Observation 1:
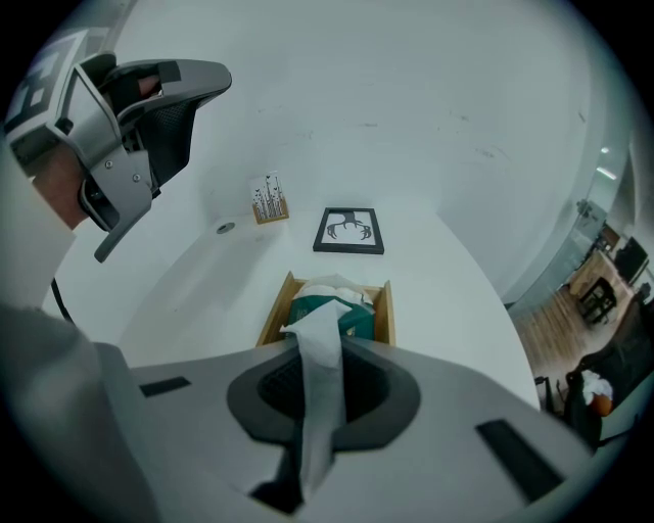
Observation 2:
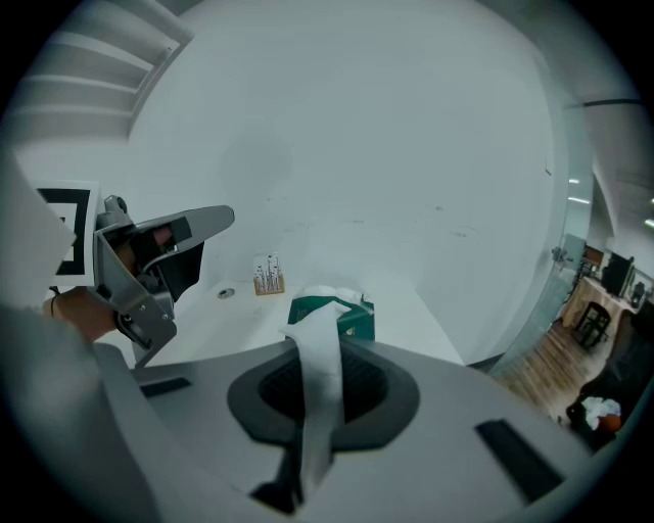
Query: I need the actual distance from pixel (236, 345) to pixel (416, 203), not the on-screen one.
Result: approximately 63.0 centimetres
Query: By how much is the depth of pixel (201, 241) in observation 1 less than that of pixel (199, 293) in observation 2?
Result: 19.5 centimetres
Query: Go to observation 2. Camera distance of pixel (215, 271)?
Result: approximately 55.0 centimetres
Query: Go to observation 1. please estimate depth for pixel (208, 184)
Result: approximately 42.1 centimetres
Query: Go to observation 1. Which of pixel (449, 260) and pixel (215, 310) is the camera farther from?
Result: pixel (449, 260)
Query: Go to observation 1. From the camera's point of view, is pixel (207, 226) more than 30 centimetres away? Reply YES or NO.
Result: YES
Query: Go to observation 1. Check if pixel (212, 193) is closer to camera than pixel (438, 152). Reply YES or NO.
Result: NO
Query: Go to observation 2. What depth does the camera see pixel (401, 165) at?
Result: approximately 38.4 centimetres
